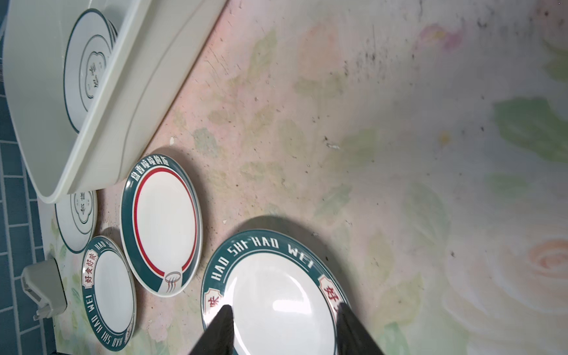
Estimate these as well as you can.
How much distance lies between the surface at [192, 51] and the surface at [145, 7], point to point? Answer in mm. about 73 mm
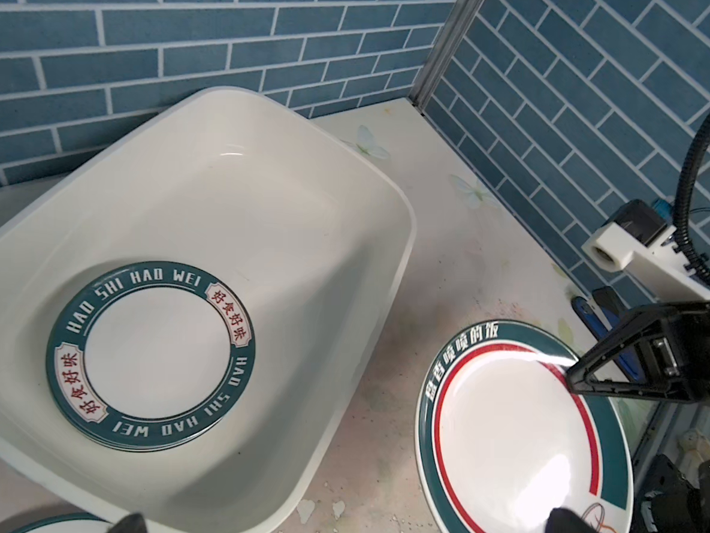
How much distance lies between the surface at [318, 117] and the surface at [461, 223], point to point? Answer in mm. about 312 mm
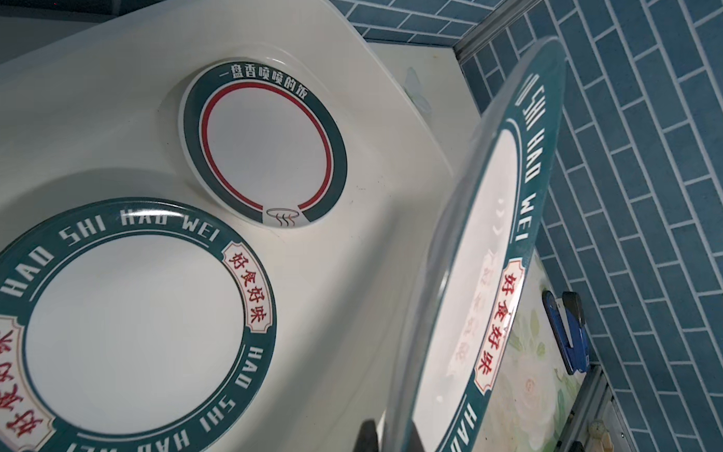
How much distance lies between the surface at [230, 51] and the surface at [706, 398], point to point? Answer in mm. about 961 mm
